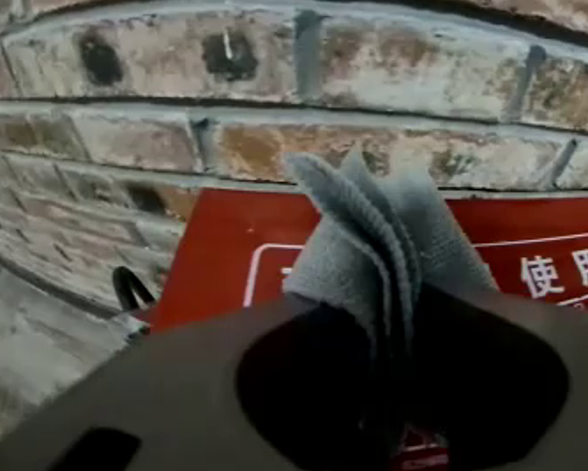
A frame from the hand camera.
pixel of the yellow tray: Not in view.
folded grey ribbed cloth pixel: (373, 228)
